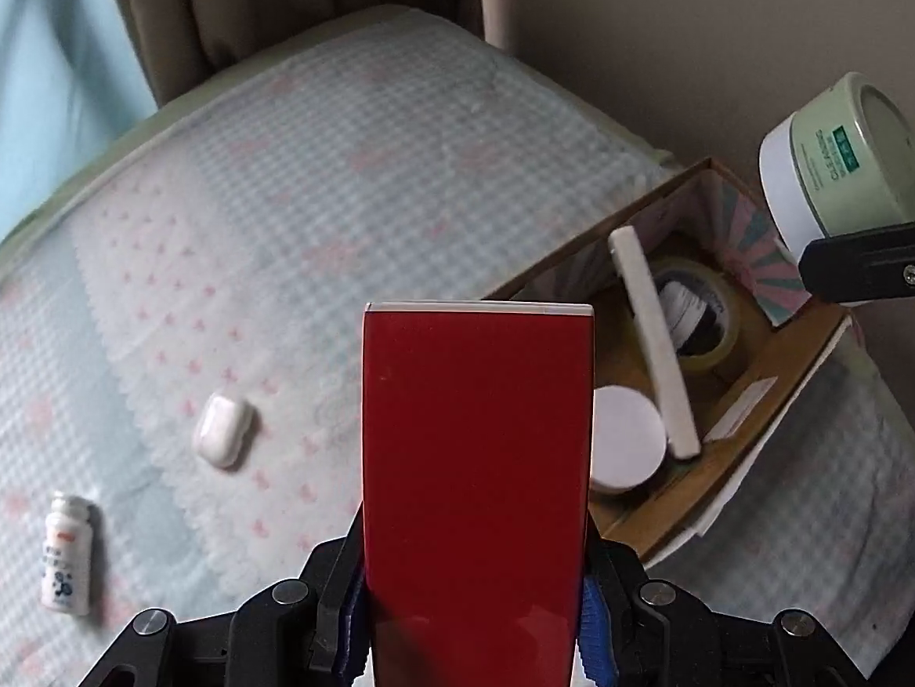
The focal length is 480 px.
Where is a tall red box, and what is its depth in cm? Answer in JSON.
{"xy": [475, 513], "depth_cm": 8.2}
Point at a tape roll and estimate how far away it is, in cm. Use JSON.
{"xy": [701, 324], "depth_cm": 33.9}
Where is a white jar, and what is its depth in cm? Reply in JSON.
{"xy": [623, 434], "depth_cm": 30.2}
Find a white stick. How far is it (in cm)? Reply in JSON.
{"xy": [655, 347], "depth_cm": 28.9}
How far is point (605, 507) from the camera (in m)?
0.330
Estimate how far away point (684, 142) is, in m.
0.606
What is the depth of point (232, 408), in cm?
34.7
